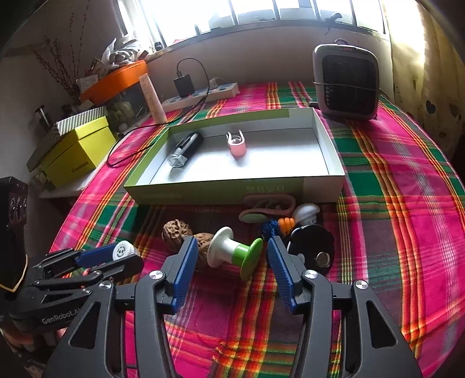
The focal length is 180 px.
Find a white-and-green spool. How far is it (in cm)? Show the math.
Location: (235, 253)
Opposite edges: (210, 241), (258, 261)
Size in the image = sqrt((258 - 210)^2 + (261 - 241)^2) = 52 px
Physical size: about 3.7 cm
Distance from the camera = focal length * physical size / size in the image = 180 * 3.7 / 52 = 12.8 cm
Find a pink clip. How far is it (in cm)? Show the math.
Location: (237, 144)
Opposite edges: (228, 145), (245, 142)
Size in the image = sqrt((245 - 228)^2 + (145 - 142)^2) = 17 px
Physical size: about 2.2 cm
Distance from the camera = focal length * physical size / size in the image = 180 * 2.2 / 17 = 23.3 cm
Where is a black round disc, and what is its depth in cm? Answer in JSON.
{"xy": [312, 247], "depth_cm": 11.3}
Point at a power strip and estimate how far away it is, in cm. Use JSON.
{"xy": [200, 94], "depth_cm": 43.9}
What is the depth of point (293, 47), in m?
0.400
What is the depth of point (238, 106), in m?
0.363
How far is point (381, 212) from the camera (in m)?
0.128
